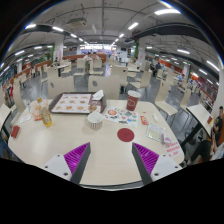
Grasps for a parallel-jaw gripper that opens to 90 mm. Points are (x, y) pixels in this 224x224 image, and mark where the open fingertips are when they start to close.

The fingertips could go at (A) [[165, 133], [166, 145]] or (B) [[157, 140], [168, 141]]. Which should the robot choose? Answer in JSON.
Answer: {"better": "A", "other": "finger_hits_object"}

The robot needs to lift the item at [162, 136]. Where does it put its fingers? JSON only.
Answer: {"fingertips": [[160, 136], [171, 142]]}

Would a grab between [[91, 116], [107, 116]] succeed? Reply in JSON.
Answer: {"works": false, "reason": "finger_hits_object"}

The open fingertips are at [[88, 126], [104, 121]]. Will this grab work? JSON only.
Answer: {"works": true}

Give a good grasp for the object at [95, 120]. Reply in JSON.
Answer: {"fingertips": [[87, 121], [104, 121]]}

